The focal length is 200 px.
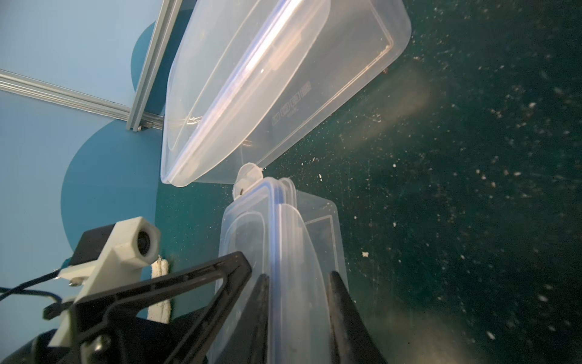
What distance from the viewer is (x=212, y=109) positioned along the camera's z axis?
0.128m

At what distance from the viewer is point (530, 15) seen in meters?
0.093

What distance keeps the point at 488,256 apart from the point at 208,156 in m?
0.173

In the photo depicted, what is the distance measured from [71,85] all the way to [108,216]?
36.2 centimetres

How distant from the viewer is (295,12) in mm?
87

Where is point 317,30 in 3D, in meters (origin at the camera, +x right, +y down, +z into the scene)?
(0.011, -0.059, 0.092)

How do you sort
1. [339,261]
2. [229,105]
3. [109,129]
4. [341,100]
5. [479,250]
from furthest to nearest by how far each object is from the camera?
[109,129], [341,100], [339,261], [229,105], [479,250]

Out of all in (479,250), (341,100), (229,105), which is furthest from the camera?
(341,100)

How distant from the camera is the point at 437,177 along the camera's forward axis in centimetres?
11.0

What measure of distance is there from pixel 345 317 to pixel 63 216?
2.363 ft

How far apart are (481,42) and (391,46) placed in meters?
0.049

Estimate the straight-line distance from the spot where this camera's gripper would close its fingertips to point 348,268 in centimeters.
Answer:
5.9

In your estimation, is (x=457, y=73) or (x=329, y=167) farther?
(x=329, y=167)

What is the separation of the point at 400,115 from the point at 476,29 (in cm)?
5.1

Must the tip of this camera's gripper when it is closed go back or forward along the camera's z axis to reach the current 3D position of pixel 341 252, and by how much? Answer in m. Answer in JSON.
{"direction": "forward", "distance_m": 0.048}

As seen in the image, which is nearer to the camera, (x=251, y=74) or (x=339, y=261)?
(x=251, y=74)

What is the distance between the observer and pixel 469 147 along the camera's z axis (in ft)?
0.334

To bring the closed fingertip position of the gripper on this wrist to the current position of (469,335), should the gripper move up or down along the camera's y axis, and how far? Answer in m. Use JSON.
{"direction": "down", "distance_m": 0.018}

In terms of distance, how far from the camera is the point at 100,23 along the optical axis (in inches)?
19.13

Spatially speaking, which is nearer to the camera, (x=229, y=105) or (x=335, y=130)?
(x=229, y=105)

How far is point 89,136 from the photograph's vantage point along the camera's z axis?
587 millimetres

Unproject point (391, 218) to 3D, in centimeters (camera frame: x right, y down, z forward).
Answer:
(6.0, 2.6, 12.4)

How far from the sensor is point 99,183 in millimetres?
560

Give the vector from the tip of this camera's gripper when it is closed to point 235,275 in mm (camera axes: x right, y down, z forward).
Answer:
(-31, 1, 15)

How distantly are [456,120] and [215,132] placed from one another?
14.2 cm

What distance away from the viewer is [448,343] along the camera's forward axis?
9.7 centimetres

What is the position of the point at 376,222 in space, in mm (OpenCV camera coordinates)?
(54, 30, 130)
